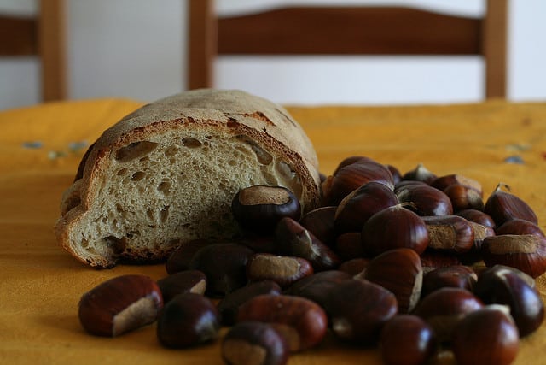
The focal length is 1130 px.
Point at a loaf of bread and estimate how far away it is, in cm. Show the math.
Position in the image: (180, 176)
Edge pixels: (55, 230), (300, 127)
Apparent size = √((300 - 55)² + (230 - 127)²) = 266 px
Actual size ≈ 13.0 cm
Depth = focal length · actual size / apparent size = 1130 · 13.0 / 266 = 55.2 cm
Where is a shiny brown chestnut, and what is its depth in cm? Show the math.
Position in the image: (288, 318)
Edge pixels: (244, 303), (326, 331)
Apparent size = √((326 - 244)² + (331 - 303)²) = 87 px
Actual size ≈ 3.2 cm
Depth = focal length · actual size / apparent size = 1130 · 3.2 / 87 = 41.6 cm
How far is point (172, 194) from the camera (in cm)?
55.3
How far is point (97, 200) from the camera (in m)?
0.54
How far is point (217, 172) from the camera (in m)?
0.55
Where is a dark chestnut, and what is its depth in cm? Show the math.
Position in the image: (119, 305)
Edge pixels: (79, 319), (160, 291)
Apparent size = √((160 - 79)² + (319 - 291)²) = 86 px
Actual size ≈ 3.4 cm
Depth = focal length · actual size / apparent size = 1130 · 3.4 / 86 = 44.7 cm
